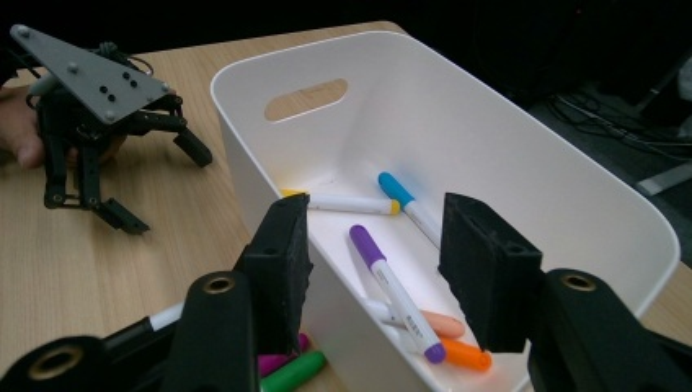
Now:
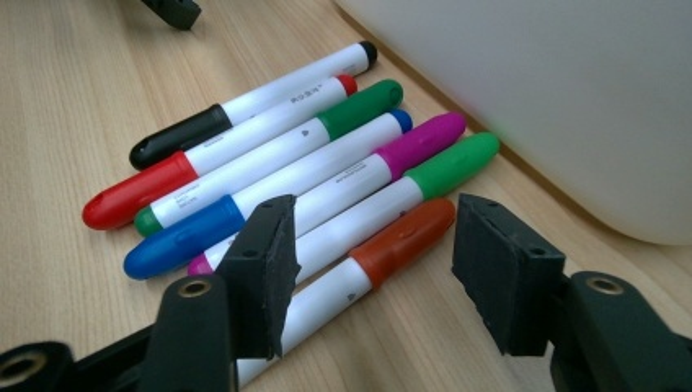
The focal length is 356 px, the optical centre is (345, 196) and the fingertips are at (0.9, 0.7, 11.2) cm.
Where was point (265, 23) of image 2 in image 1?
[196, 234]
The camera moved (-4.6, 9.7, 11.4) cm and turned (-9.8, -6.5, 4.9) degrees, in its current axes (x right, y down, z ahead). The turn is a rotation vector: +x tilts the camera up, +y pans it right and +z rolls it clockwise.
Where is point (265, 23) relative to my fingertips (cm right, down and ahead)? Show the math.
Match in image 1: (196, 234)
Lens distortion: small
Corrected for the turn = (196, 234) rotated by (9.8, 6.5, -4.9) degrees = (243, 183)
Parallax in y = 183 - 23 = 160 px
Pixels from centre = 183 - 196 = -13 px
Depth = (focal length * move down - pixels from centre * move ahead) / parallax = (356 * 9.7 - (-13) * 11.4) / 160 = (3453.2 - (-148.2)) / 160 = 3601.4 / 160 = 22.5 cm
Right of the camera = (x - centre x) * depth / focal length = (265 - 345) * 22.5 / 356 = -5.1 cm
Down from the camera = (y - centre y) * depth / focal length = (23 - 196) * 22.5 / 356 = -10.9 cm
Offset = (right, down, depth) - fingertips = (-5.1, -10.9, 22.5) - (0.9, 0.7, 11.2) = (-6.0, -11.6, 11.3) cm
Between the fingers? no
